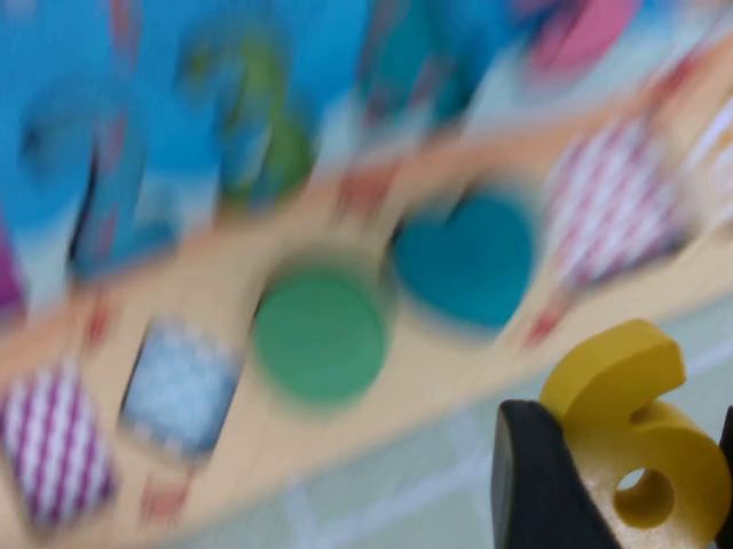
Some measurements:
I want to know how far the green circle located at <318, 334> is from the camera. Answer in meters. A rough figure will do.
That's 0.19 meters.
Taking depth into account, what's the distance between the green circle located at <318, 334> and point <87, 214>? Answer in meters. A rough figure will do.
Straight line: 0.07 meters.
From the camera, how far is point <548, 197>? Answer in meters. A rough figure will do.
The depth is 0.20 meters.
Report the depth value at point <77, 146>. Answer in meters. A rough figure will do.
It's roughly 0.19 meters from the lens.
